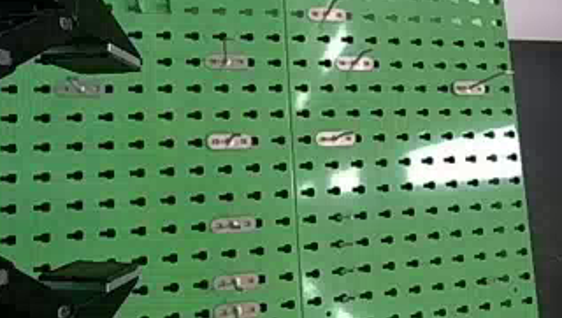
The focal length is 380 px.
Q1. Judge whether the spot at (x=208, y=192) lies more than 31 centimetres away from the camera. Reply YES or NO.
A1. YES

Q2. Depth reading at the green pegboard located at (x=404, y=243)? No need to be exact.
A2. 81 centimetres

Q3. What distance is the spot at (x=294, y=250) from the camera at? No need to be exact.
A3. 77 centimetres

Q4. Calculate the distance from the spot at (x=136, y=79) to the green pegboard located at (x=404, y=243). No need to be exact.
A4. 65 centimetres

